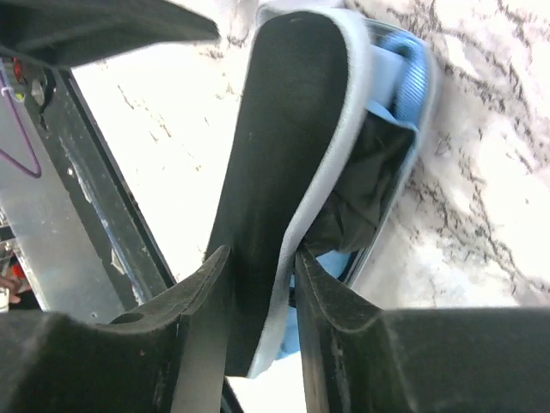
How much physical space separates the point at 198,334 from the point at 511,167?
13.7 cm

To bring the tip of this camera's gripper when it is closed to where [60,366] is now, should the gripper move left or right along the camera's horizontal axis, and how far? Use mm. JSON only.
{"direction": "left", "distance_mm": 18}

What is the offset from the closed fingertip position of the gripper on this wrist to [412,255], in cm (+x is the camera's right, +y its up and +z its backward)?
(7.7, -0.5, -2.6)

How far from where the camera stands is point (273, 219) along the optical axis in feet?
0.42

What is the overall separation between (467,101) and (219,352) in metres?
0.14

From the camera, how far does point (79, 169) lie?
0.41m

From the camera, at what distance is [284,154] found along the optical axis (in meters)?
0.12

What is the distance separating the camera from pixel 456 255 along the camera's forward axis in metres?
0.16

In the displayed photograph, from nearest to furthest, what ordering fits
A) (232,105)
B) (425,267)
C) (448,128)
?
(448,128)
(425,267)
(232,105)

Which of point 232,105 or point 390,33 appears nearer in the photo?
point 390,33

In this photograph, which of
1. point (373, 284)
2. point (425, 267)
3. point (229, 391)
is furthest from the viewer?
point (229, 391)

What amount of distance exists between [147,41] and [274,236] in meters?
0.10

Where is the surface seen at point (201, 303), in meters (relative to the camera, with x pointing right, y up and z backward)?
(-0.019, -0.024, -0.085)

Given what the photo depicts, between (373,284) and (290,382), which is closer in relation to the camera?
(373,284)

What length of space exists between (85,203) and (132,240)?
0.10m

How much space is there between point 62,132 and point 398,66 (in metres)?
0.42

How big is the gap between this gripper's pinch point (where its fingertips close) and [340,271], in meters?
0.06

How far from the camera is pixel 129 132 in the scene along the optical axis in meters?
0.32

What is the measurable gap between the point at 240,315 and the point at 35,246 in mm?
667

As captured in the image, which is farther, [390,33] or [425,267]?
[425,267]

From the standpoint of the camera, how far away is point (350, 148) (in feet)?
0.37

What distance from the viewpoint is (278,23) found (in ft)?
0.40

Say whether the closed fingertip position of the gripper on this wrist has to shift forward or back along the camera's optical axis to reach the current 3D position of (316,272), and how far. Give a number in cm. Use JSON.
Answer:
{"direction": "back", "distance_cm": 4.1}

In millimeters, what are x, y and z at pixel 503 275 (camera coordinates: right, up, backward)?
(102, -30, -151)

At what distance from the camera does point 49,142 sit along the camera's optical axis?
1.463 ft

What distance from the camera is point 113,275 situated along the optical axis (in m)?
0.43

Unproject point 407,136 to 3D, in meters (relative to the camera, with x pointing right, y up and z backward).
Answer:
(0.052, 0.029, -0.134)
